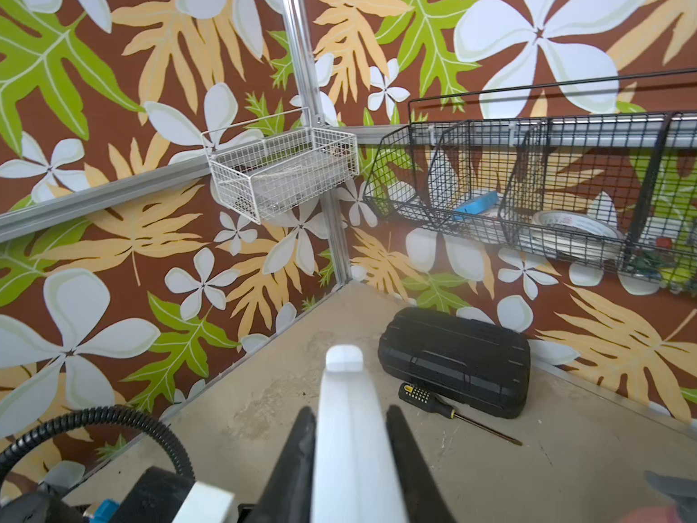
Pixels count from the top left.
Looking at the picture, what's the actual width of the black case seen at x=463, y=358? Report lengths in inches. Number only.
=> 5.6
How much distance separates the camera from the black case seen at x=463, y=358? Report lengths in inches. Number only.
=> 20.1
